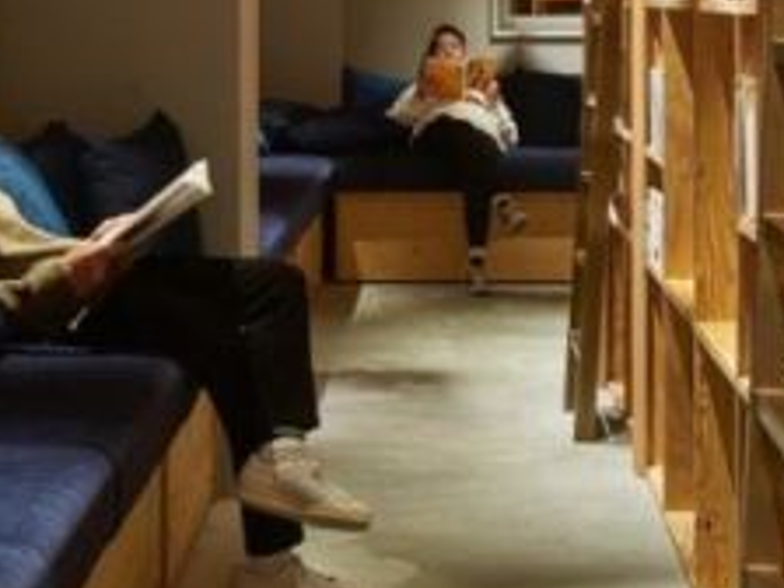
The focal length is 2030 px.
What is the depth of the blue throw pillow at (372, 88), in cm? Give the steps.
Edge pixels: (341, 73), (408, 87)
True size ≈ 36.5 cm
Size in pixels = √((408 − 341)² + (87 − 73)²) = 68 px
Depth = focal length × true size / size in pixels = 2030 × 36.5 / 68 = 1089.6 cm
